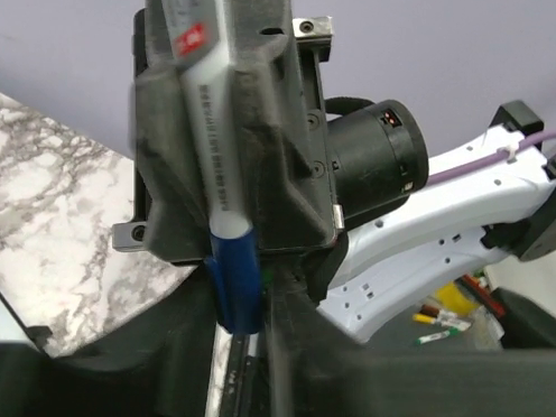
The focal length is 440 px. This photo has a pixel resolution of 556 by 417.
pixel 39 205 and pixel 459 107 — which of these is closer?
pixel 39 205

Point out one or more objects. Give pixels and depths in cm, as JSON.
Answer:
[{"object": "white marker", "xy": [205, 113], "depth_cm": 8.8}]

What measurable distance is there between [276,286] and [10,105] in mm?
686

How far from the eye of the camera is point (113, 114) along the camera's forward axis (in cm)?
69.7

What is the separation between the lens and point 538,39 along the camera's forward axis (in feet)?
1.929

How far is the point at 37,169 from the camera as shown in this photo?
1.956 feet

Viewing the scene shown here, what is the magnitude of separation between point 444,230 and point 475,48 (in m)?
0.380

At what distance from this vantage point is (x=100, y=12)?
601mm

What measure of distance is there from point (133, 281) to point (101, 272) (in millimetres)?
43

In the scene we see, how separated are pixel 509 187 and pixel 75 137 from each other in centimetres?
61.0

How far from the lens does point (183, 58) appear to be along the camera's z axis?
8.4 centimetres

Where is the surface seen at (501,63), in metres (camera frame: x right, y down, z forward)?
(0.304, -0.197, 0.612)

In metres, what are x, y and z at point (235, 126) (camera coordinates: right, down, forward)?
(-0.009, -0.017, 0.090)

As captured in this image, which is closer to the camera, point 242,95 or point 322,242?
point 242,95

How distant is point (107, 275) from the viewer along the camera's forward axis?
55.0cm

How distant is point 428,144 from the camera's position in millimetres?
698

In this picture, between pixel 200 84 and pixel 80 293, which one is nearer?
pixel 200 84

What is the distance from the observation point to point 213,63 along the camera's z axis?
8.4cm
